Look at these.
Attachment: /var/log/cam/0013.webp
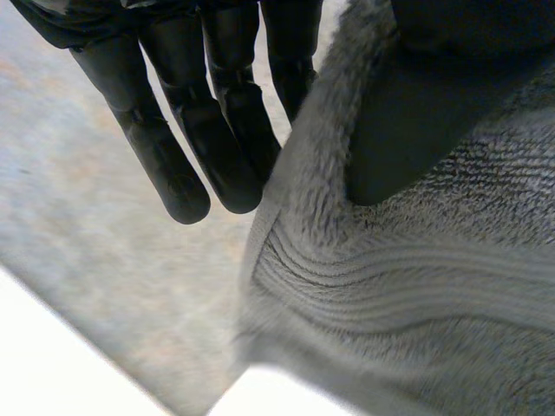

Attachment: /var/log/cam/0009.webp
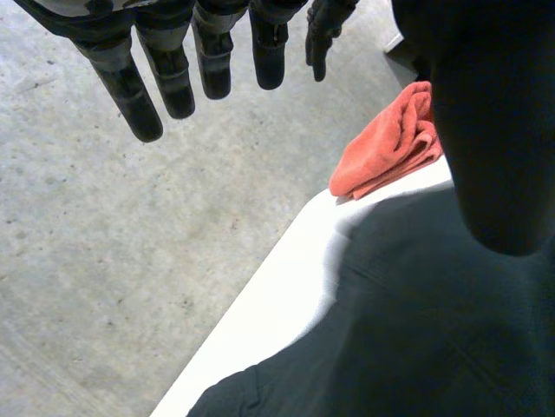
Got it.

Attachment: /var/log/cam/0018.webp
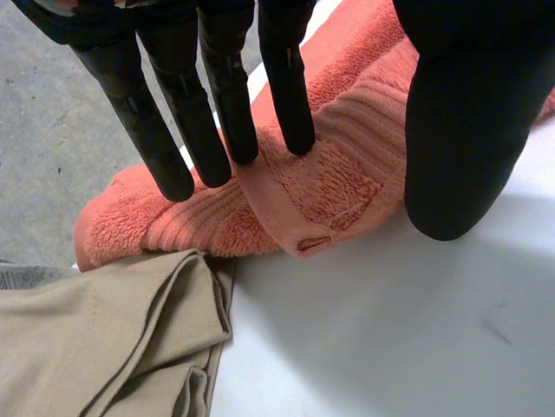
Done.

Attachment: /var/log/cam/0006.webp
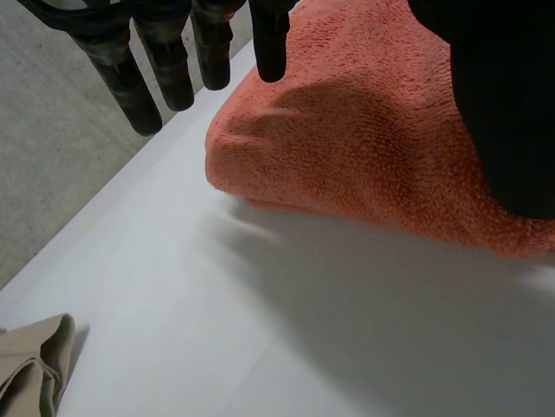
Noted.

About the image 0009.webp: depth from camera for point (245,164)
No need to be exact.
860 mm
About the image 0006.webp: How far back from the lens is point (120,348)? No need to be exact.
214 mm
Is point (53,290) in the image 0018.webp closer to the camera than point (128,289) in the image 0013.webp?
yes
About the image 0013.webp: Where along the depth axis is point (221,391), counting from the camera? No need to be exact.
554 mm
